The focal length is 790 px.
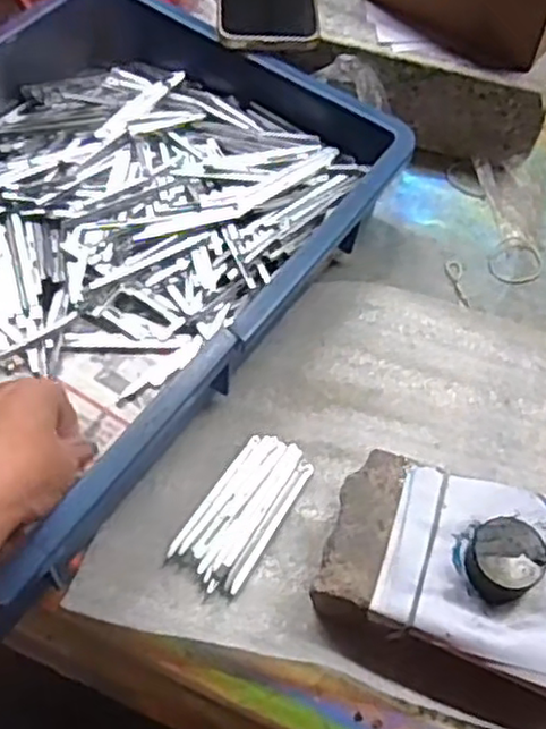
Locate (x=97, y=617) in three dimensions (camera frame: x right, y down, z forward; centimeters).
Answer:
(-9.1, 13.2, 42.0)

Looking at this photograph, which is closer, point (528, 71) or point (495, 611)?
point (495, 611)

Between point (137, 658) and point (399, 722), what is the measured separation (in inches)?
5.67

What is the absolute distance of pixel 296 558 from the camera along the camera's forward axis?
449mm

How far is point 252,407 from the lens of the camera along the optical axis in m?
0.50

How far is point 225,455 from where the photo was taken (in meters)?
0.48

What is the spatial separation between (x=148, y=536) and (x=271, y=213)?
0.23m

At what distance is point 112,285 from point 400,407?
7.96 inches

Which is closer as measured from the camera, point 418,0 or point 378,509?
point 378,509

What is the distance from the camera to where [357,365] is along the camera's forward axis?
1.674ft

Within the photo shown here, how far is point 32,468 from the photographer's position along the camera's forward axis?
1.216ft

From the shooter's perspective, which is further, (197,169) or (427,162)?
(427,162)

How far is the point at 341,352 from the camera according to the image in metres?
0.51

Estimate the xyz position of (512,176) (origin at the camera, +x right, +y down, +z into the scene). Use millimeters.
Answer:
(183, -143, 595)

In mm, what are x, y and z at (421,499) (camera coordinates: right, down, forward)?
(81, 74, 426)

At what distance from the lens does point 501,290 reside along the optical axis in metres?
0.56

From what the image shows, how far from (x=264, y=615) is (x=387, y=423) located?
0.466ft

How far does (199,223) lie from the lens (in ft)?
1.73

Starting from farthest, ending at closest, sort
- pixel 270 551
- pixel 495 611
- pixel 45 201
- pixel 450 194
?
pixel 450 194 → pixel 45 201 → pixel 270 551 → pixel 495 611

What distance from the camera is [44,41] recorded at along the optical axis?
0.61 meters

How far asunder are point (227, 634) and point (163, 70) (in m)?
0.41

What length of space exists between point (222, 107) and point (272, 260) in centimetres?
13.6

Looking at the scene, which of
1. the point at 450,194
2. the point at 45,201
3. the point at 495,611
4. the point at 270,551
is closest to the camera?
the point at 495,611
